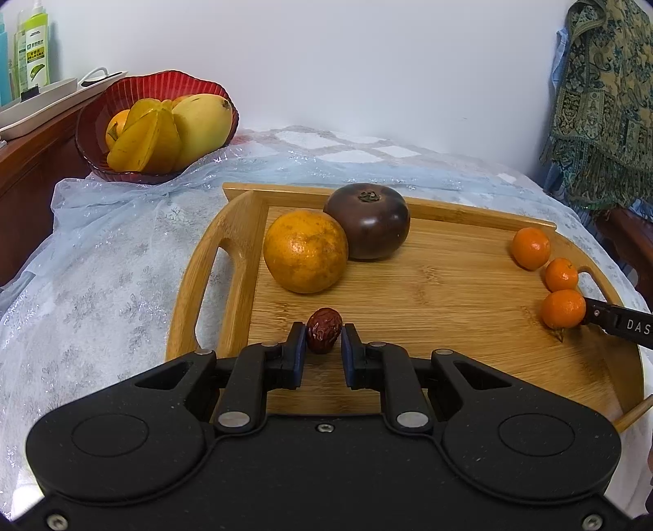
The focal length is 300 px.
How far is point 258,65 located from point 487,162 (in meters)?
0.520

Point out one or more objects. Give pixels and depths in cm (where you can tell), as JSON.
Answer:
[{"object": "wrinkled red date", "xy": [324, 335], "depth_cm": 15.1}, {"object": "red bowl", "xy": [94, 119], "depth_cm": 27.6}, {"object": "green bottle", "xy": [34, 49]}, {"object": "dark purple fruit", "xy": [367, 220], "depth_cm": 20.8}, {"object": "wooden tray", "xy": [469, 286], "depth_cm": 22.7}]

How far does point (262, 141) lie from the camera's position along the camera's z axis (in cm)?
44.2

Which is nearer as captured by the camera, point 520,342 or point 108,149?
point 520,342

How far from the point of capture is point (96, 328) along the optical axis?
0.546 ft

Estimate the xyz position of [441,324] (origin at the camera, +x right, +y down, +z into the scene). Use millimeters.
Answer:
(80, 46, 196)

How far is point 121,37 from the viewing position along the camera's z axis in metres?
0.367

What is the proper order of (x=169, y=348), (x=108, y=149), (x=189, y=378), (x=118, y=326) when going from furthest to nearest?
(x=108, y=149) → (x=118, y=326) → (x=169, y=348) → (x=189, y=378)

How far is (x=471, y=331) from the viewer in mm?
194

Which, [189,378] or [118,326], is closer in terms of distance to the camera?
[189,378]

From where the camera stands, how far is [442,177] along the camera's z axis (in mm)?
390

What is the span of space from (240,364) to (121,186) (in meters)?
0.286

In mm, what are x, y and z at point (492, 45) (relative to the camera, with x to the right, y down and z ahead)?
(351, -446, 448)

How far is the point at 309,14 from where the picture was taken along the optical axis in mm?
413

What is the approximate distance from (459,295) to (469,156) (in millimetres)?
513

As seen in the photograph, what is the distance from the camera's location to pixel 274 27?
42.5 cm

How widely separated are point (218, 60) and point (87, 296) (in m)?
0.474

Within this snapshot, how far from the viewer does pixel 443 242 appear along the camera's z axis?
0.869 ft
